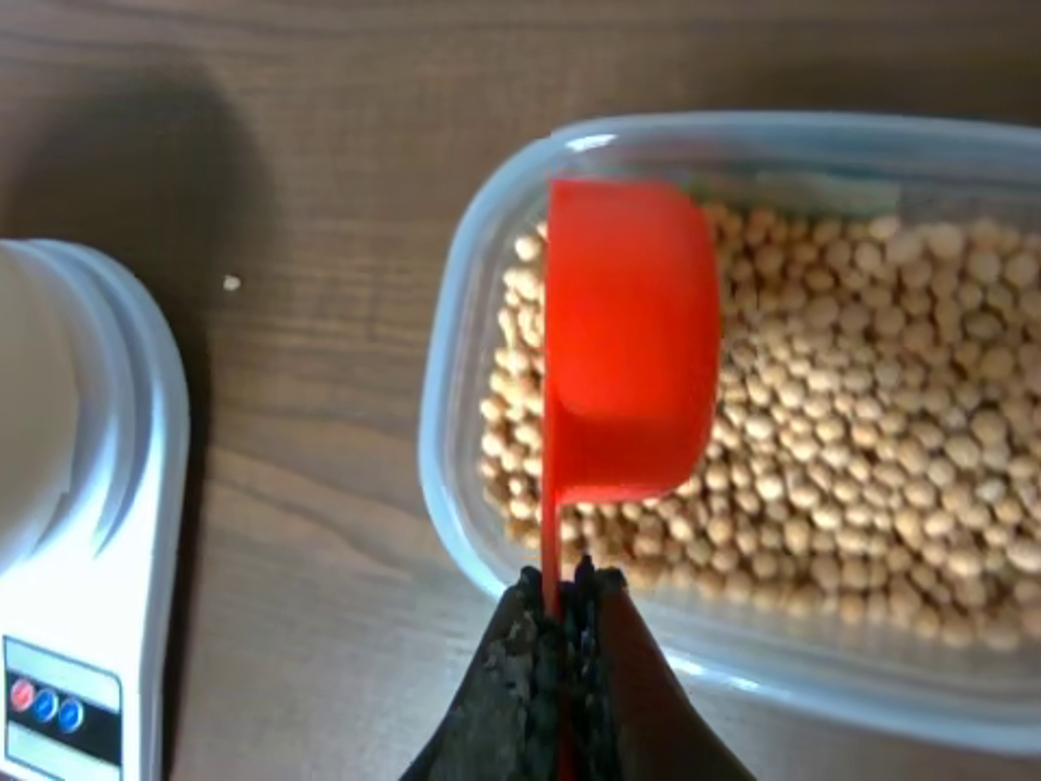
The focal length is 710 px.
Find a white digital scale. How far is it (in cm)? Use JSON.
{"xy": [22, 684], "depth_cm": 28.3}
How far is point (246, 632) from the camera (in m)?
0.272
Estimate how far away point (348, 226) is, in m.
0.264
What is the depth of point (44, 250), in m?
0.270
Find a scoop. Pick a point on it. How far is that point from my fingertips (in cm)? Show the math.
Where the fingertips would meet: pixel (542, 645), depth ≈ 9.5 cm
Scoop: pixel (630, 252), depth ≈ 10.6 cm
Ahead = object depth − fingertip depth = 10.6 − 9.5 = 1.1 cm
Right of the fingertips ≈ 1.3 cm
Down from the fingertips ≈ -5.5 cm
Total distance = √(ahead² + right² + down²) = √(1.1² + 1.3² + (-5.5)²) = 5.8 cm
